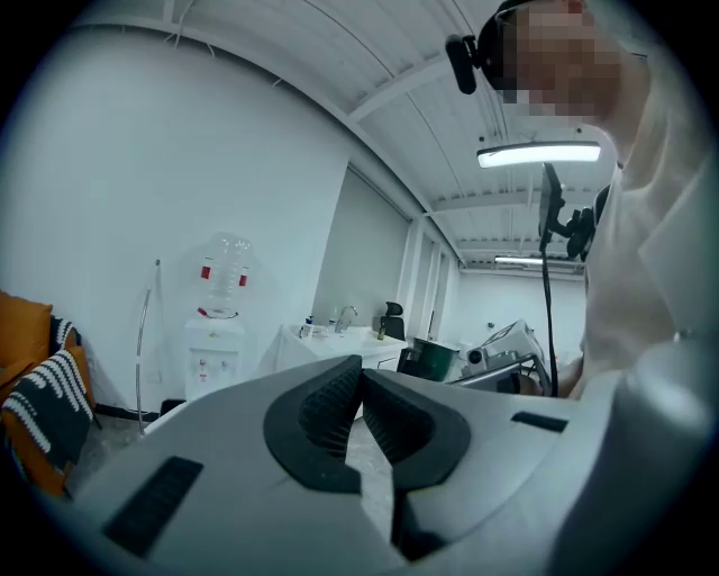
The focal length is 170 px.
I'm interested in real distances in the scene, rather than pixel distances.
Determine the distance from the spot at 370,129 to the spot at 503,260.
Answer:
3.88 meters
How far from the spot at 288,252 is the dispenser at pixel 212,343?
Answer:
0.80 meters
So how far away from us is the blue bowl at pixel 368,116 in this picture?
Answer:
blue bowl not visible
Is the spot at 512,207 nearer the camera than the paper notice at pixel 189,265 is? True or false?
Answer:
not visible
